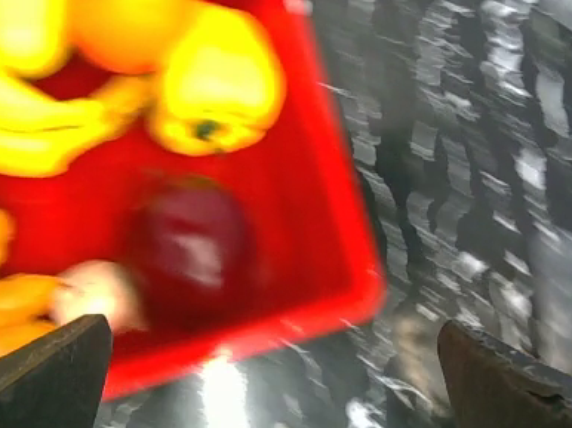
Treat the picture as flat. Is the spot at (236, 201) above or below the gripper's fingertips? above
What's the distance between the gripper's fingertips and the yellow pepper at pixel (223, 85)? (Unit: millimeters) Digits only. 216
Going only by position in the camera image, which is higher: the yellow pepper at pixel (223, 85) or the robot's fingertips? the yellow pepper at pixel (223, 85)
